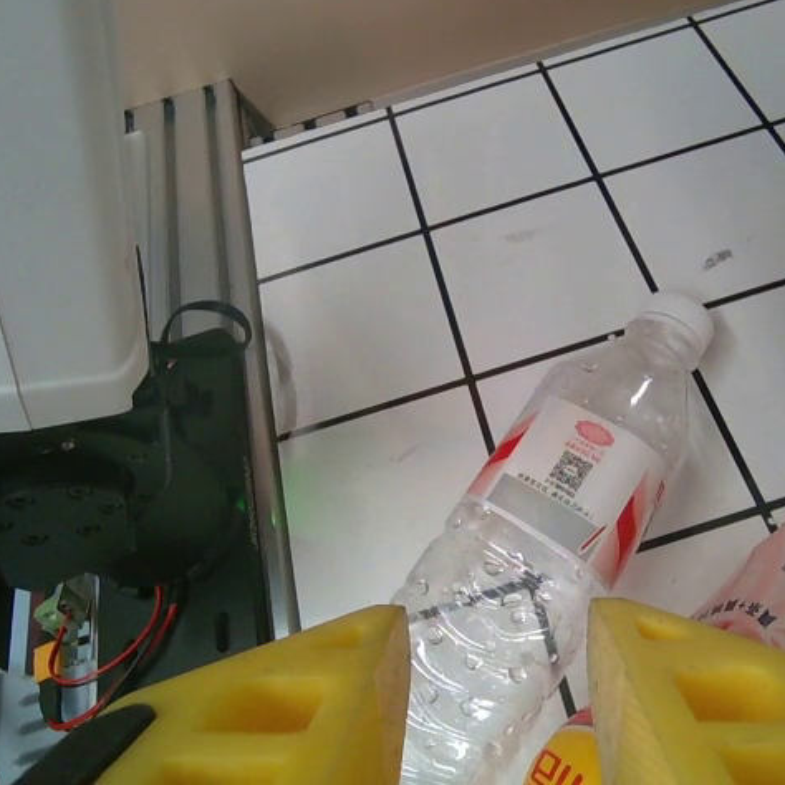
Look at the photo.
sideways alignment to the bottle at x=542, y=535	right: 17 millimeters
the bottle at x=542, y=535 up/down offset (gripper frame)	down: 64 millimeters
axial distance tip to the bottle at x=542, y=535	103 millimeters
